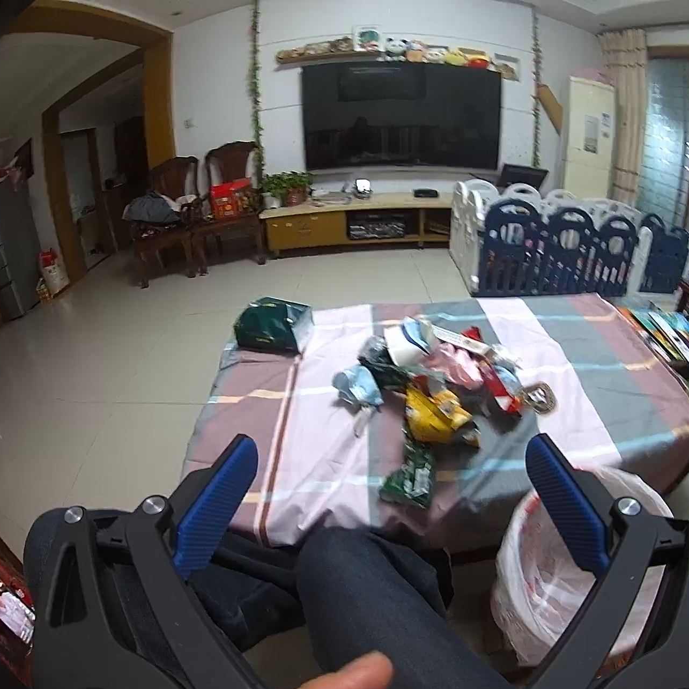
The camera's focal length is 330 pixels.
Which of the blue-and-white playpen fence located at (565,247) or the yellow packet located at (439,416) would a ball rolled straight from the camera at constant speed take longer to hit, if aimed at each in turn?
the blue-and-white playpen fence
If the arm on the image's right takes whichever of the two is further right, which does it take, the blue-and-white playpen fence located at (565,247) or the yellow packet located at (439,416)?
the blue-and-white playpen fence
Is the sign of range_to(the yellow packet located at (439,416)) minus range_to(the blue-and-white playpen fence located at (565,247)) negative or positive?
negative
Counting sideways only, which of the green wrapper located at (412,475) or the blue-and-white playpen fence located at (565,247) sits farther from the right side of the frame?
the green wrapper
